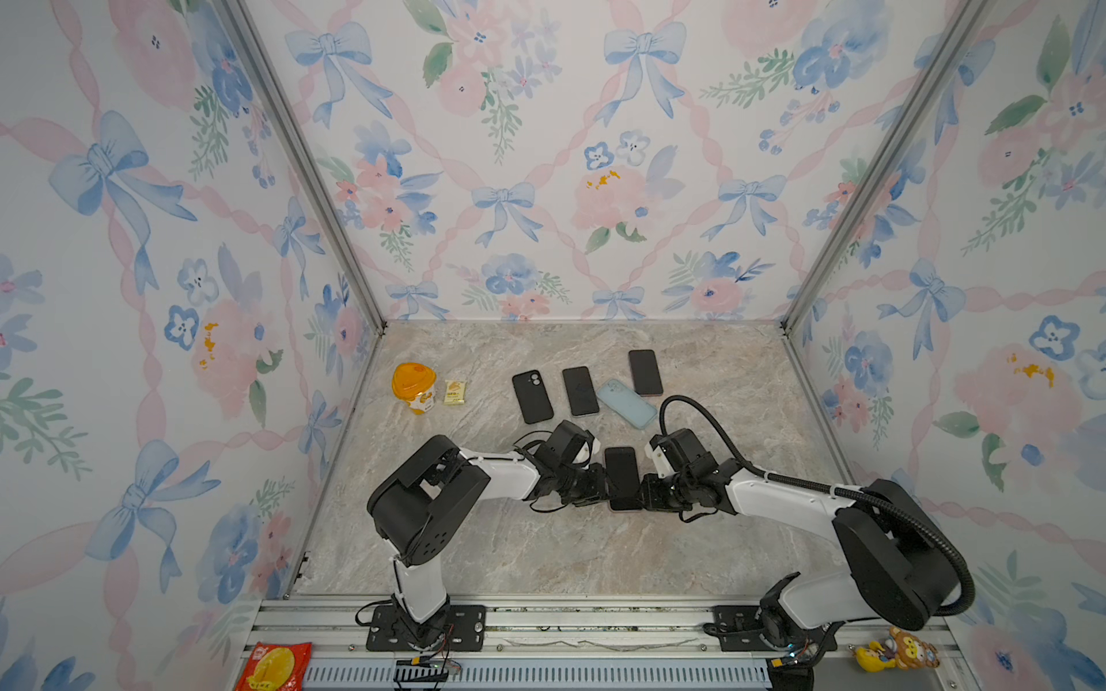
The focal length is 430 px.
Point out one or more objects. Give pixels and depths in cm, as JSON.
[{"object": "small yellow snack packet", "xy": [455, 390], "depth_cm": 106.9}, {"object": "black phone", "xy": [582, 395], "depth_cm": 109.1}, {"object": "aluminium rail frame", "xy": [668, 643], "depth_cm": 74.6}, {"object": "black phone", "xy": [647, 381], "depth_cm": 109.7}]
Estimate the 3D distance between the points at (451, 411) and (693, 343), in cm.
67.3
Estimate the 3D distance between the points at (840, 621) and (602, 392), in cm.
63.8
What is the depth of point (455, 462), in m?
0.546
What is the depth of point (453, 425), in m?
1.024
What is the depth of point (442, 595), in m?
0.639
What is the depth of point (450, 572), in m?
0.820
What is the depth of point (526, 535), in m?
0.864
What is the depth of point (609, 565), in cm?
83.0
